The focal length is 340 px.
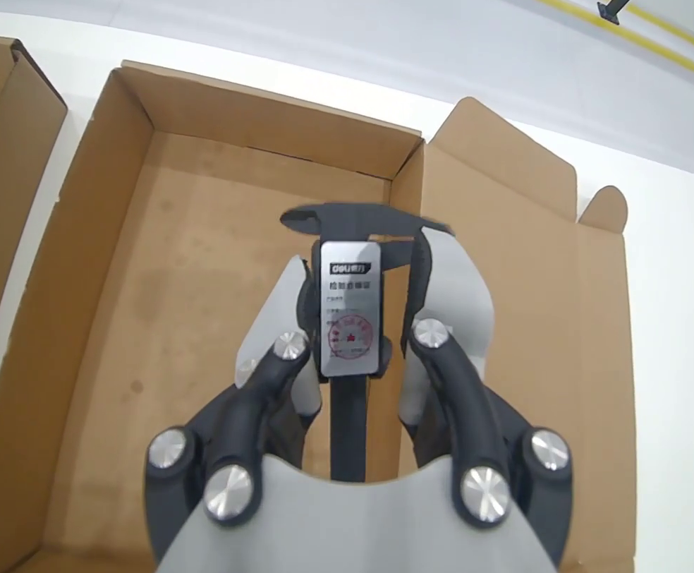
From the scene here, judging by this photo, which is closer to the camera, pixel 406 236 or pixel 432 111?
pixel 406 236

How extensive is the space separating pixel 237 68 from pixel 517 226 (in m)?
0.284

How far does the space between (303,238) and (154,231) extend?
111 millimetres

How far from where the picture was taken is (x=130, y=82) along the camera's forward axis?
0.710ft

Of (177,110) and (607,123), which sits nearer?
(177,110)

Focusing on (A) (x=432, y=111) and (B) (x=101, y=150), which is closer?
(B) (x=101, y=150)

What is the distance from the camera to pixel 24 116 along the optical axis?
21.3cm

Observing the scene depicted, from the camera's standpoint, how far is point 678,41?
68.93 inches

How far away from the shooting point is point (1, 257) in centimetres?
22.1

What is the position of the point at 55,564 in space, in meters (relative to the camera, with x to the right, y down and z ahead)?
(-0.175, 0.167, 0.197)

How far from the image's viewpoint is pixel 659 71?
165.1 cm

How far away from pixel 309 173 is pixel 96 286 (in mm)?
177

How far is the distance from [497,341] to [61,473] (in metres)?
0.306

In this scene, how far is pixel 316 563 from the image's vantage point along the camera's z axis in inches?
2.08

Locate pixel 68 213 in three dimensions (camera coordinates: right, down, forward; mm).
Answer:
(-163, -42, 194)

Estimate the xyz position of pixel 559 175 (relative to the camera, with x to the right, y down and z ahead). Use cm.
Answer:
(20.5, -10.6, 30.4)

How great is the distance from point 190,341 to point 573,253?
13.61 inches

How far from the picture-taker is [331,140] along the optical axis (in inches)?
10.06

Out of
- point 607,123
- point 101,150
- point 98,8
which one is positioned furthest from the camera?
point 607,123

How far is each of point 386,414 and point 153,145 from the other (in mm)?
269

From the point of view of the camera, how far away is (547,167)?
0.968 ft

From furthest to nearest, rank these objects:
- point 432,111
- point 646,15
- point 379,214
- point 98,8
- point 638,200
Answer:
point 646,15
point 98,8
point 638,200
point 432,111
point 379,214

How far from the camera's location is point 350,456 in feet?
0.435
